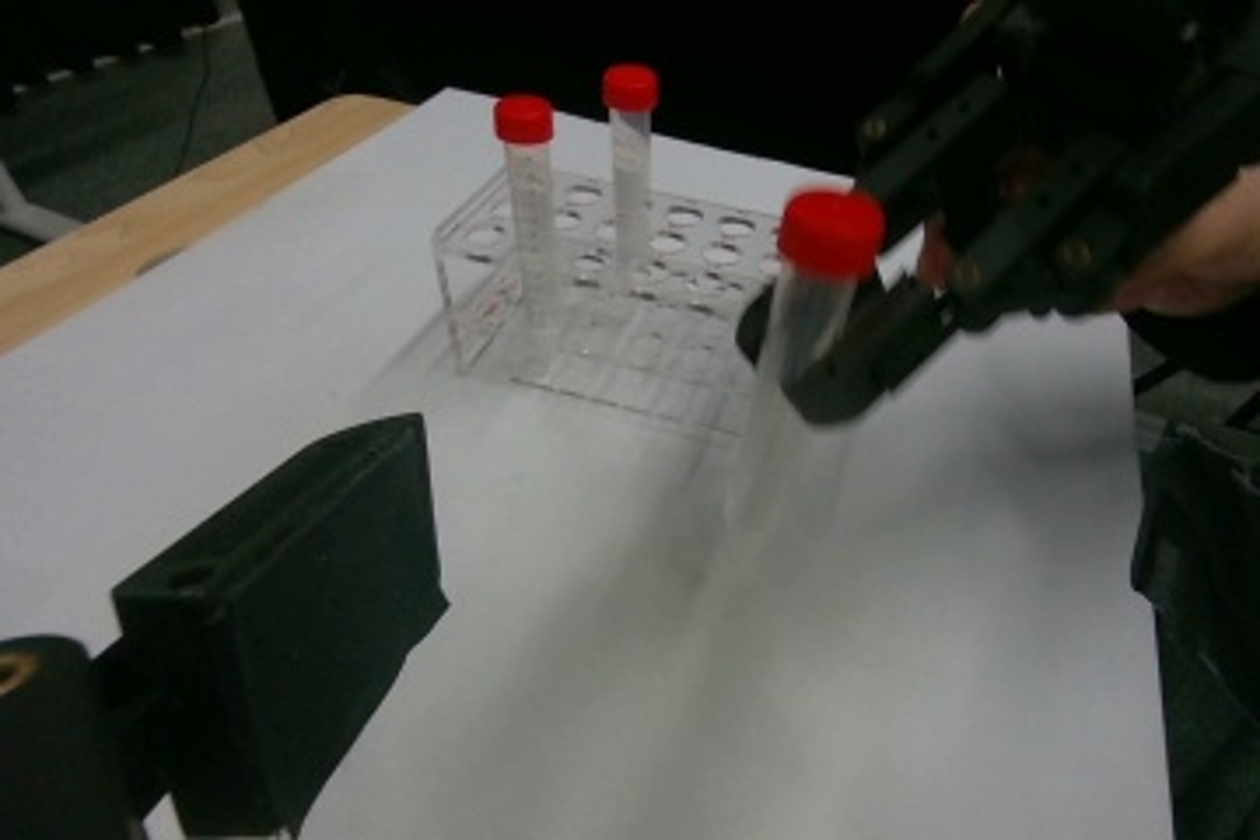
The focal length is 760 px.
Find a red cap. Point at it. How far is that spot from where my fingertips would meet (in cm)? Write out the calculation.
Where the fingertips would meet: pixel (778, 471), depth ≈ 11.4 cm
Red cap: pixel (831, 236), depth ≈ 15.2 cm
Ahead = object depth - fingertip depth = 15.2 - 11.4 = 3.8 cm
Right of the fingertips ≈ 1.4 cm
Down from the fingertips ≈ -4.4 cm
Total distance = sqrt(ahead^2 + right^2 + down^2) = sqrt(3.8^2 + 1.4^2 + (-4.4)^2) = 6.0 cm
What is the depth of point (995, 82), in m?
0.186
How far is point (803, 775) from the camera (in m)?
0.237
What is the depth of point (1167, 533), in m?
0.083
